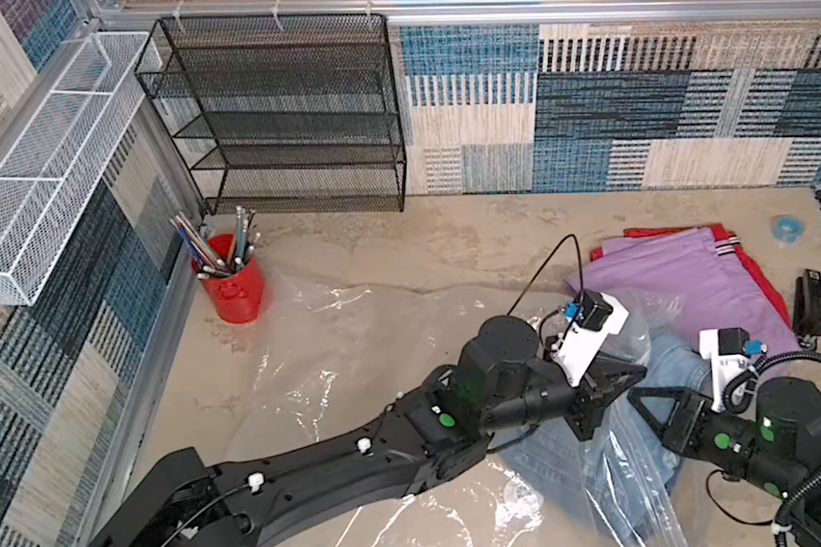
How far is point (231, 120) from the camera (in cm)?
112.4
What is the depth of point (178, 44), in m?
0.968
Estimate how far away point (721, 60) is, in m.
1.066
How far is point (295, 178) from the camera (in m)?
1.217
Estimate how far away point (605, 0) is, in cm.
96.5
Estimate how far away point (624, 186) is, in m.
1.266
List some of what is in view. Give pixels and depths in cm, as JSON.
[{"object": "red folded trousers", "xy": [722, 237], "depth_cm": 110.5}, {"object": "small black device", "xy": [809, 321], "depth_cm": 100.1}, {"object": "black wire mesh shelf", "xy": [278, 112], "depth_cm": 111.8}, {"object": "white wire mesh basket", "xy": [10, 238], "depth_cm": 72.5}]
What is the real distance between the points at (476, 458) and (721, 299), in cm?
55.3
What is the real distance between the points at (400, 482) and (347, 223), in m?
0.720
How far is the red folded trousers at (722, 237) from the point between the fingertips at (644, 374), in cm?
46.5
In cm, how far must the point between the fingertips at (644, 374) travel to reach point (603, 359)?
6.3
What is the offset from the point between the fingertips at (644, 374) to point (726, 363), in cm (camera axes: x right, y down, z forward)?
8.5, -1.4, -1.1
